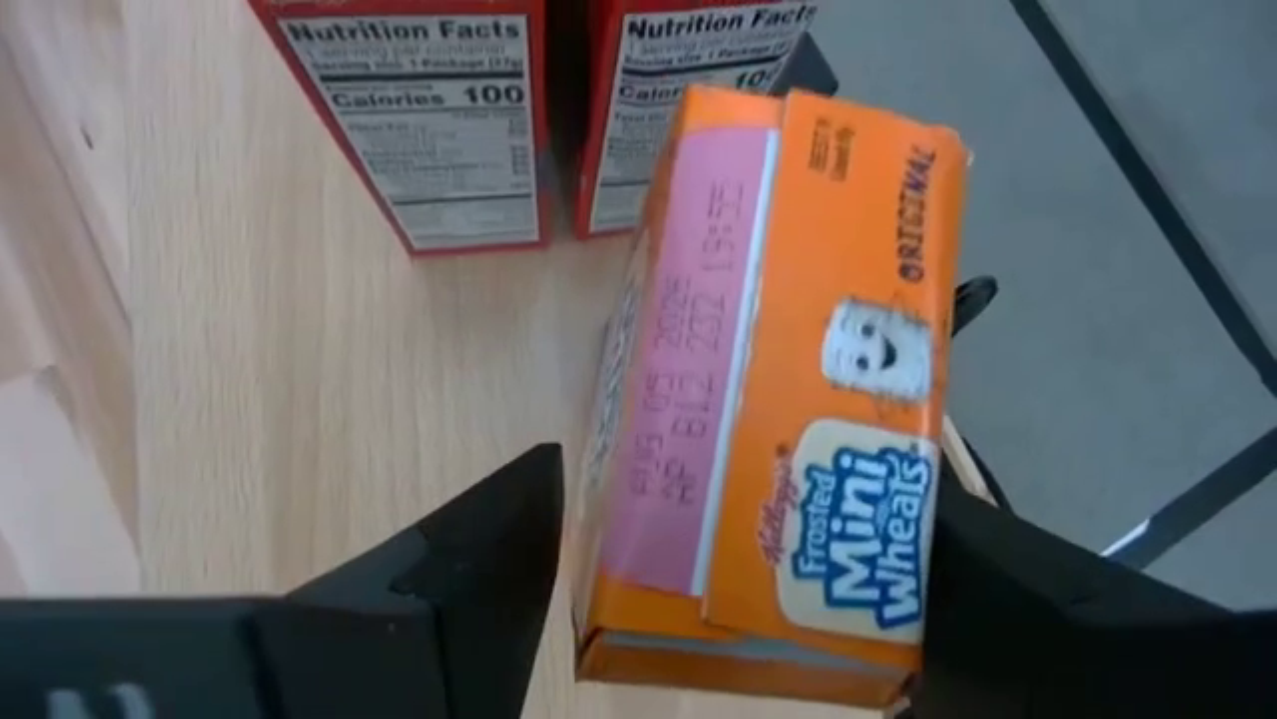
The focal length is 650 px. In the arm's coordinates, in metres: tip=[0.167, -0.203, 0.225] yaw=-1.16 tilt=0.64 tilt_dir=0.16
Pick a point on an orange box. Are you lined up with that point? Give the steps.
Orange box: pixel (661, 380)
Where the gripper would land, going straight down: (705, 471)
Gap right in the picture ≈ -0.016 m
Gap up in the picture ≈ 0.007 m
Picture right, in the arm's axes = (cos(yaw), sin(yaw)) = (cos(-1.16), sin(-1.16)) = (0.399, -0.917)
Picture up, in the arm's axes = (-sin(yaw), cos(yaw)) = (0.917, 0.399)
Move = gap right × picture right + gap up × picture up = -0.016 × (0.399, -0.917) + 0.007 × (0.917, 0.399) = (0.000, 0.017) m
Target = tip + move = (0.167, -0.203) + (0.000, 0.017) = (0.167, -0.186) m
Length of the move = √(0.000² + 0.017²) = 0.017 m
Lined up (within 0.02 m)? 0.017 < 0.02, so yes
